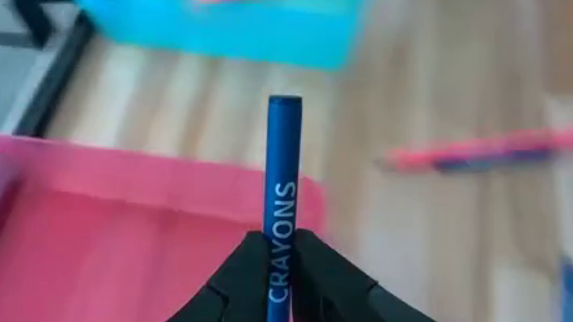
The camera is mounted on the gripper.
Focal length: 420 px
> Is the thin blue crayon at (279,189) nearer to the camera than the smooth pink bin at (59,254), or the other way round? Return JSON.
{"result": "thin blue crayon"}
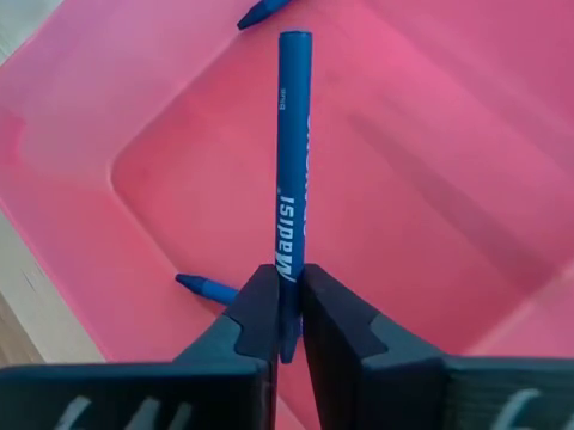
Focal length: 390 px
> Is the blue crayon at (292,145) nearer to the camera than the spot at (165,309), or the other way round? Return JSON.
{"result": "blue crayon at (292,145)"}
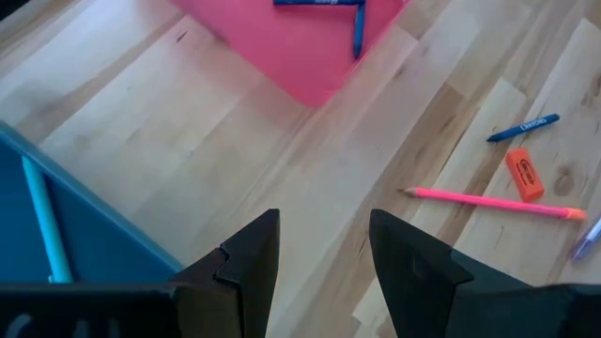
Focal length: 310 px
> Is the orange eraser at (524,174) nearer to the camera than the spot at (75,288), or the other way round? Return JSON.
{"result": "spot at (75,288)"}
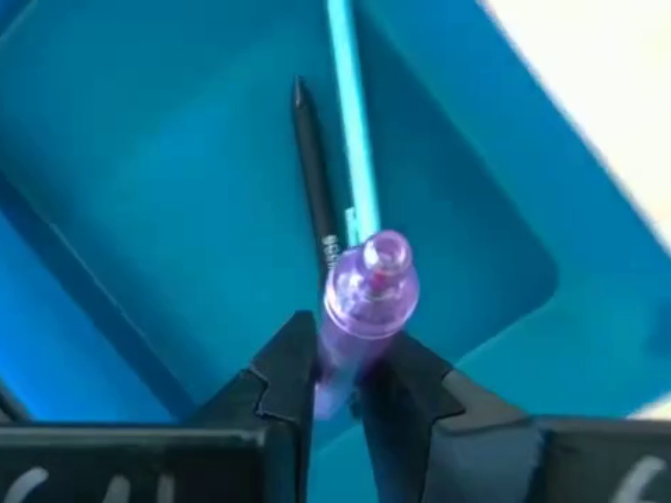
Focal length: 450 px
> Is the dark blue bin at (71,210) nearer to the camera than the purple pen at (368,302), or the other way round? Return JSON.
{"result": "purple pen"}
